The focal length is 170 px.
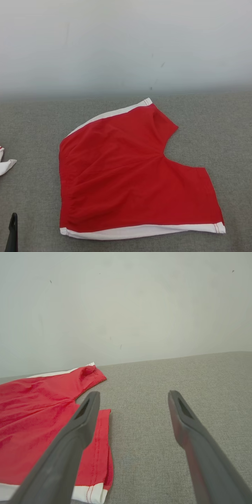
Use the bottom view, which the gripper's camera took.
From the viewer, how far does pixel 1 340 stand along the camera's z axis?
0.66 m

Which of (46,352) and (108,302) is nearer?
(108,302)

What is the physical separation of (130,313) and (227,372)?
35.7cm

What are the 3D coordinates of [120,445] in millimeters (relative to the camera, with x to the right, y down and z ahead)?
(-7, 96, 242)

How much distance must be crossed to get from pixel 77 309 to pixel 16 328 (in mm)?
243

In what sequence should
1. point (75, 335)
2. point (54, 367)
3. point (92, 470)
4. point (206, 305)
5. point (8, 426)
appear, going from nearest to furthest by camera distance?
point (92, 470) < point (8, 426) < point (206, 305) < point (75, 335) < point (54, 367)

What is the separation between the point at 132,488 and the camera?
198mm

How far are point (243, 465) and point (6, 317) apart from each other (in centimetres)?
76.9

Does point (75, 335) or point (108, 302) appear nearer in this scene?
point (108, 302)

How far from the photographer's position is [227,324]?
54.7 cm

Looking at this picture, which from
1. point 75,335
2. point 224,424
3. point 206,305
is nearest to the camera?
point 224,424

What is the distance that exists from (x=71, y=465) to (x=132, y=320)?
55.8 centimetres

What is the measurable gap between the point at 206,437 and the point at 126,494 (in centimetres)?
16.7

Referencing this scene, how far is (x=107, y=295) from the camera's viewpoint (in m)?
0.55

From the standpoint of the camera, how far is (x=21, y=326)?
2.062 ft

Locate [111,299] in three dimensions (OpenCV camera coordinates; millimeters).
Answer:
(-47, -251, 551)

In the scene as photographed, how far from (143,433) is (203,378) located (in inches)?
7.31

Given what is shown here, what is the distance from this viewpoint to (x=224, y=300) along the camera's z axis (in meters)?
0.51

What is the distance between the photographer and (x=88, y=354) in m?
0.66

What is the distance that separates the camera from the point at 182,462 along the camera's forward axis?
0.21m

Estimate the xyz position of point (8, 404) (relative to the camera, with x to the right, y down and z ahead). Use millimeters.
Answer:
(-227, 52, 343)

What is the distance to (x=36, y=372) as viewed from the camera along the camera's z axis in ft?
2.35
